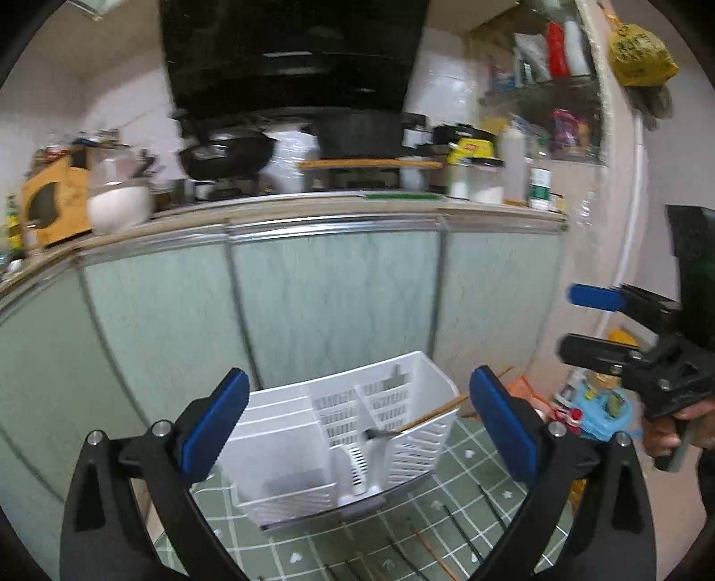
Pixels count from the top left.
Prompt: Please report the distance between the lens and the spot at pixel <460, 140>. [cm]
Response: Approximately 76.0 centimeters.

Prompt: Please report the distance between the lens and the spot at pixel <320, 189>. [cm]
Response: Approximately 62.6 centimeters.

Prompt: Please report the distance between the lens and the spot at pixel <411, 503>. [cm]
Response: Approximately 28.4 centimeters.

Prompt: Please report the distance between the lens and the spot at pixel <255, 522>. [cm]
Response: Approximately 21.1 centimeters.

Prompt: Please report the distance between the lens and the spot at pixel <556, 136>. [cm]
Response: Approximately 61.9 centimeters.

